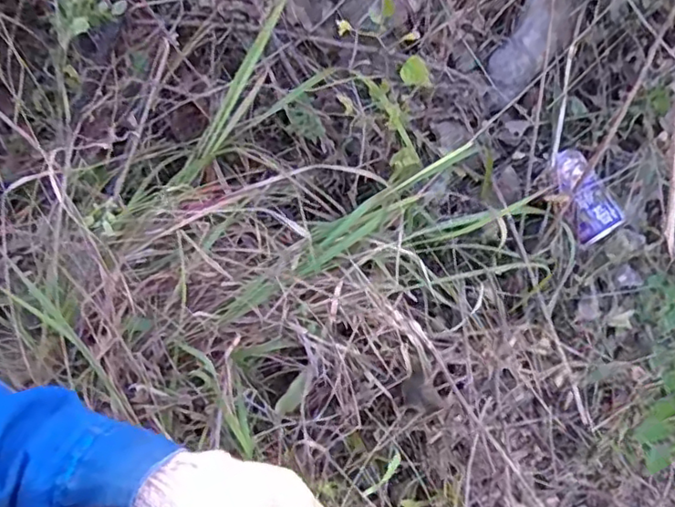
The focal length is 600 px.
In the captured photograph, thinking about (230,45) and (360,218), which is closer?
(360,218)

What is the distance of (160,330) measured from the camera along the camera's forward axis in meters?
0.606

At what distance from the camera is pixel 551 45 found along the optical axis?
79.7 cm

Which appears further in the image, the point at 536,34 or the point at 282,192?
the point at 536,34

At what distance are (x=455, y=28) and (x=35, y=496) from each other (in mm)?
726

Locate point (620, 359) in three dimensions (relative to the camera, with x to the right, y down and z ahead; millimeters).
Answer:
(370, 139, 789)

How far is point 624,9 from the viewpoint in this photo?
29.84 inches

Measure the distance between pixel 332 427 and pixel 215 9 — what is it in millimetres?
501

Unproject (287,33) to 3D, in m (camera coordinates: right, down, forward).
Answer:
(-0.062, -0.275, 0.753)

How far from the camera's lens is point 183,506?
328 millimetres

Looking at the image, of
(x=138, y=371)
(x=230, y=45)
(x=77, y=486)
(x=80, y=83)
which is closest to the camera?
(x=77, y=486)

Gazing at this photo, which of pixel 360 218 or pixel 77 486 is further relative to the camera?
pixel 360 218

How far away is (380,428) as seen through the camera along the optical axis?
71.3 centimetres

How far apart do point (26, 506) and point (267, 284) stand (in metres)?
0.337

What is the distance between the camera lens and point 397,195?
64.9cm

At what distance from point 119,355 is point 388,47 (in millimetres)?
511

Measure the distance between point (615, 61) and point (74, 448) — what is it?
756 mm

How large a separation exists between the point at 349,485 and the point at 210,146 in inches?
16.10

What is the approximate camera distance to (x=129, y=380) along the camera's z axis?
0.589 meters

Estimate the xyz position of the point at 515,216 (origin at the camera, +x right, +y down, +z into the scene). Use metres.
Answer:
(0.229, -0.048, 0.776)

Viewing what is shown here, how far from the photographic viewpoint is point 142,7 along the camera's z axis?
0.735 metres

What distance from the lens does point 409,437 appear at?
2.465 ft

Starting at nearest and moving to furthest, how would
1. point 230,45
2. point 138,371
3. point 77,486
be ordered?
point 77,486, point 138,371, point 230,45
